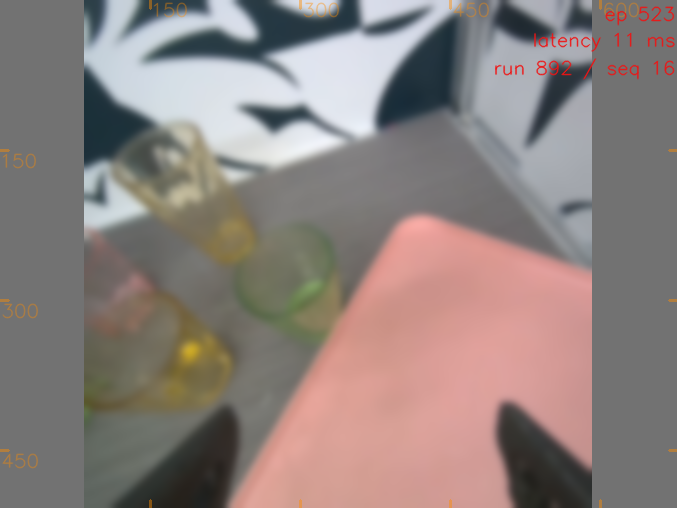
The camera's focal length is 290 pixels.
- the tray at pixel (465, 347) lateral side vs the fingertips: right
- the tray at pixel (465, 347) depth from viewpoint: 26.8cm
